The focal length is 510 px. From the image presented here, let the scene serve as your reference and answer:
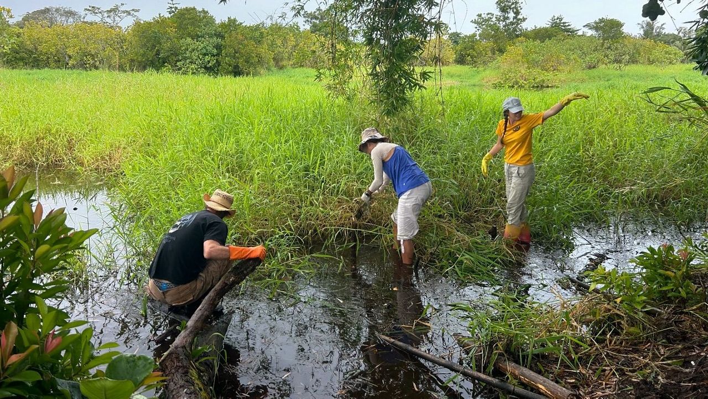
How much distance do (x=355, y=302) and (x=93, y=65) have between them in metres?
21.6

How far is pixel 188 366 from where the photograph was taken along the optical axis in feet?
9.46

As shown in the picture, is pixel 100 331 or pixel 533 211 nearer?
pixel 100 331

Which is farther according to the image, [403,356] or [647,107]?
[647,107]

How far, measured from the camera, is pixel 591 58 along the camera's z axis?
22969 millimetres

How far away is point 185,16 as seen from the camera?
19.8 meters

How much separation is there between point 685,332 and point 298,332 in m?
2.59

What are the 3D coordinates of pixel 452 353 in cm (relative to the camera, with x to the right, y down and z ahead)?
(67, 105, 345)

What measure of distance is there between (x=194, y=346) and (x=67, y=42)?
23657 millimetres

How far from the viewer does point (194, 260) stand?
12.2ft

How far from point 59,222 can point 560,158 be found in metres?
6.58

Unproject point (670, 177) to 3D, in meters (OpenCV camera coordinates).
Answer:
(4.24, -0.29, 6.77)

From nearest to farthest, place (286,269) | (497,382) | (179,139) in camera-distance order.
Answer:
(497,382) → (286,269) → (179,139)

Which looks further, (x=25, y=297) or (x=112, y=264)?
(x=112, y=264)

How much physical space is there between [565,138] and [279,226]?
4.74 metres

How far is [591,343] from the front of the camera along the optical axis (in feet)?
10.6

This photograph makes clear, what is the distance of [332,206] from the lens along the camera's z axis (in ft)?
19.0

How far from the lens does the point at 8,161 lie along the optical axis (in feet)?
27.5

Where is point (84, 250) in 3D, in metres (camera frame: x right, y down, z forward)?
(-2.78, 0.53, 5.22)

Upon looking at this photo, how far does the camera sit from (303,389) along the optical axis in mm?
3250

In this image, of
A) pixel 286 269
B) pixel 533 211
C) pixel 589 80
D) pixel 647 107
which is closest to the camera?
pixel 286 269

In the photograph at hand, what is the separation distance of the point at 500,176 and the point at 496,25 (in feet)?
86.7

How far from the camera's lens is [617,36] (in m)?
28.9
